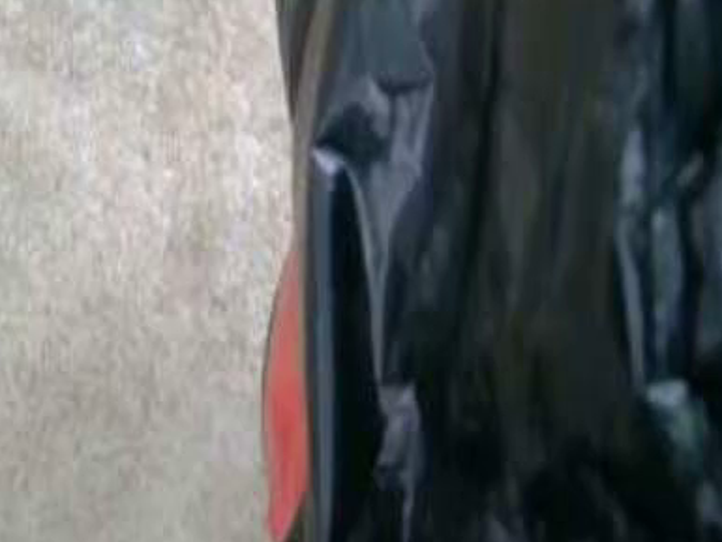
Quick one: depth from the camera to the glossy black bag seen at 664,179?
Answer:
around 3.6 inches
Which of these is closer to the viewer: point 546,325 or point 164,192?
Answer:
point 546,325
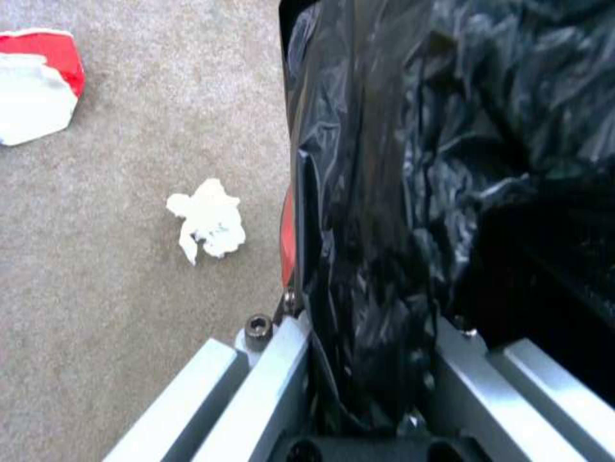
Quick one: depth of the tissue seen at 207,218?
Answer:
around 14.9 inches
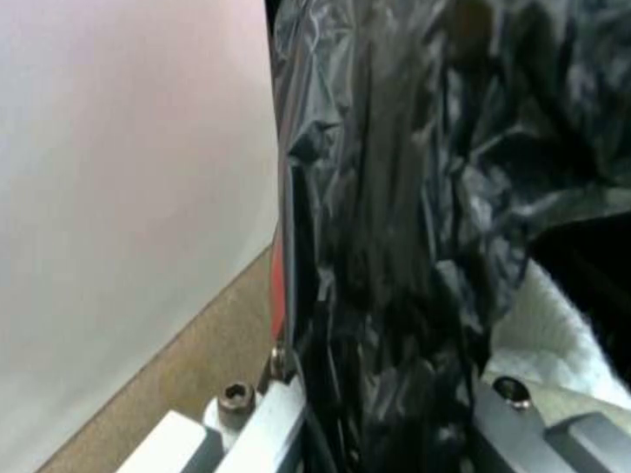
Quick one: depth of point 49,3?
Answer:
around 10.3 inches
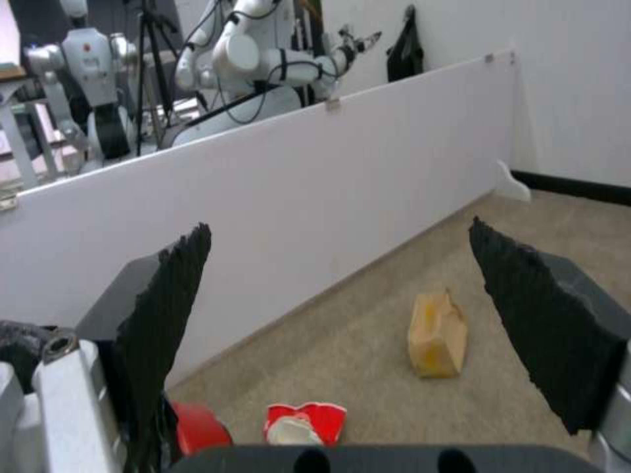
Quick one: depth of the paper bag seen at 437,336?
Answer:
around 25.1 inches
